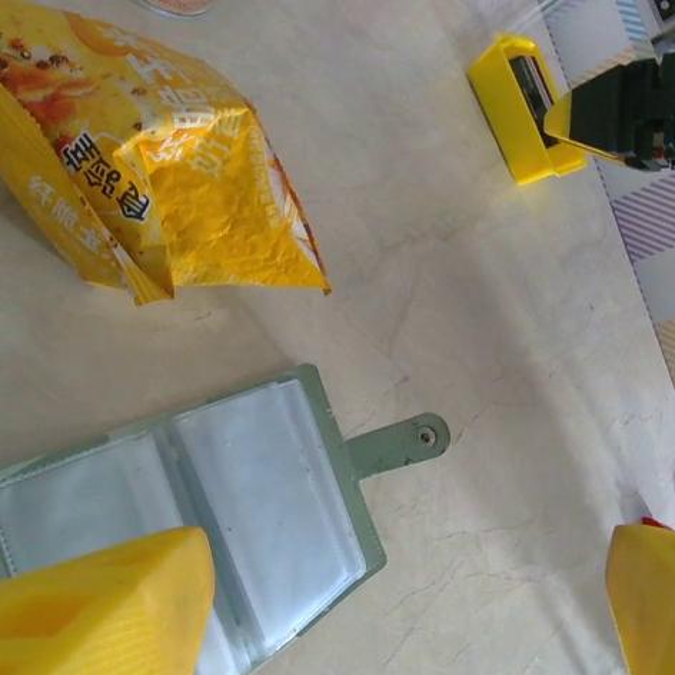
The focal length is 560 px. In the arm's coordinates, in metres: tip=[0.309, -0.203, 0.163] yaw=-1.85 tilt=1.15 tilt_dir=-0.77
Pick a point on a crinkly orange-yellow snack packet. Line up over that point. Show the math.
Crinkly orange-yellow snack packet: at (140, 160)
Spot straight below the gripper: (84, 596)
Error right in the image ≈ -0.036 m (as if seen from straight overhead; perspective puts the point's pixel right of the landing spot)
Error up in the image ≈ 0.118 m
Image right, in the arm's axes = (cos(yaw), sin(yaw)) = (cos(-1.85), sin(-1.85)) = (-0.276, -0.961)
Image up, in the arm's axes = (-sin(yaw), cos(yaw)) = (0.961, -0.276)
Move = error right · image right + error up · image up = -0.036 · (-0.276, -0.961) + 0.118 · (0.961, -0.276) = (0.123, 0.002) m
Goal = tip + move = (0.309, -0.203) + (0.123, 0.002) = (0.432, -0.201) m
Distance to move = √(0.123² + 0.002²) = 0.123 m
Lined up already (within 0.02 m)? 0.123 ≥ 0.02, so no
